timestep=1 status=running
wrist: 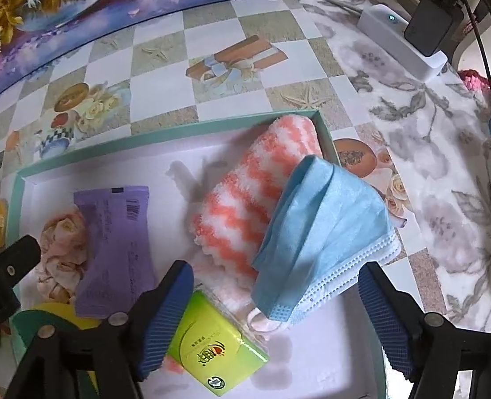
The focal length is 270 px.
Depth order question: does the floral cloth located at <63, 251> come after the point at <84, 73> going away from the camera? nope
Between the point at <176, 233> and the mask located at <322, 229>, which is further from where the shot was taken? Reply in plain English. The point at <176, 233>, I'd say.
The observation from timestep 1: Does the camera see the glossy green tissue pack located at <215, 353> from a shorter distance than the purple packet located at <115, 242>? yep
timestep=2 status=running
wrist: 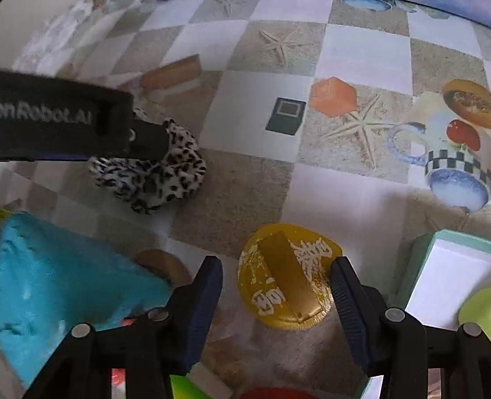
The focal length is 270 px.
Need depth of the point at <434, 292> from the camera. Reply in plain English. That's 4.4 inches.
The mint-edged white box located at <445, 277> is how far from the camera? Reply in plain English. 4.4 inches or so.
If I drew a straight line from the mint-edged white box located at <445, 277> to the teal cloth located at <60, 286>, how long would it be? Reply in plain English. About 7.0 inches apart.
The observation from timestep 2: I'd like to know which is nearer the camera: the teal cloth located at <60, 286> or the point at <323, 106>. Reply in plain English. I'd say the teal cloth located at <60, 286>.
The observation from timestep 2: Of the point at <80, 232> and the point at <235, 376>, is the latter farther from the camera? nope
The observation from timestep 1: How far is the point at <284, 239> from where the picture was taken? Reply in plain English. Roughly 5.3 inches.
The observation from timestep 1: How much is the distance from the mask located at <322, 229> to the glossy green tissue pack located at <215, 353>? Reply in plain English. 3.9 inches
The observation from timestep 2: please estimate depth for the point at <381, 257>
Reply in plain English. Roughly 5.1 inches.
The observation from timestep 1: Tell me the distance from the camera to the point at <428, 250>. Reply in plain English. I'd say 7.4 inches.
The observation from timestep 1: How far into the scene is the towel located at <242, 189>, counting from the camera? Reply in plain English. I'd say 6.6 inches.
